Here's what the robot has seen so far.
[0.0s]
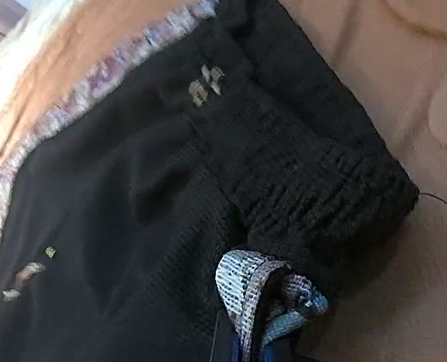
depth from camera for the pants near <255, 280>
10.7cm.
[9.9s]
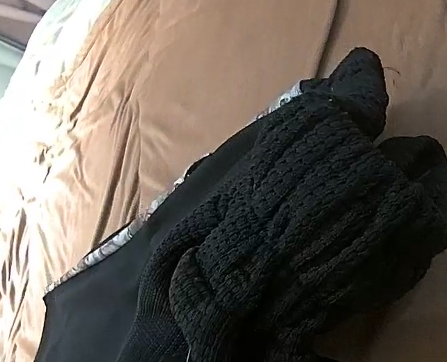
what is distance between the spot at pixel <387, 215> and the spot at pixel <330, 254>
1.4cm.
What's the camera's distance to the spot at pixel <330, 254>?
8.5cm.
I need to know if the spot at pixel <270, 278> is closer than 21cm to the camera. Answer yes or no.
Yes.
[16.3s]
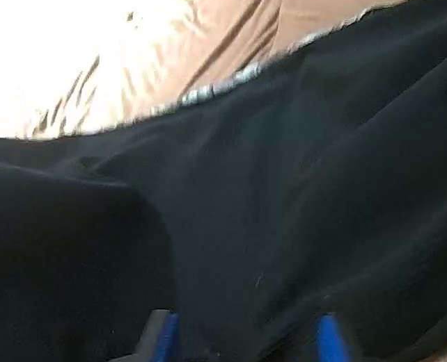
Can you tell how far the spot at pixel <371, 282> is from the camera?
17.2cm.
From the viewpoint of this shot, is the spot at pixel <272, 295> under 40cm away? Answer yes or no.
Yes.
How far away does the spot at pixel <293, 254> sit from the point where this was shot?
20.3cm.
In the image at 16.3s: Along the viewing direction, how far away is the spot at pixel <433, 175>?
18.2cm.
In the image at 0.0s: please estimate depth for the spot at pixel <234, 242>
14.1cm.
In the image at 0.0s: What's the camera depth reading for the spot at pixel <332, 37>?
19.7cm.
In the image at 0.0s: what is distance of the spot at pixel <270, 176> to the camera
14.4cm.
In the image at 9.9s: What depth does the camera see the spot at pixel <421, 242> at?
8.8cm.
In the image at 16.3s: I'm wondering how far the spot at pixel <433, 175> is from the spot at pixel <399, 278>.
5.1cm.
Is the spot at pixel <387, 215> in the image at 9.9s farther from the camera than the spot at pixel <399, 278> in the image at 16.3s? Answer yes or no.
No.
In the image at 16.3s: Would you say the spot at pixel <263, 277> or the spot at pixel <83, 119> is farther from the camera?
The spot at pixel <83, 119>.
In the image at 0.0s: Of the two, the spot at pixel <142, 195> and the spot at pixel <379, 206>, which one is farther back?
The spot at pixel <142, 195>.
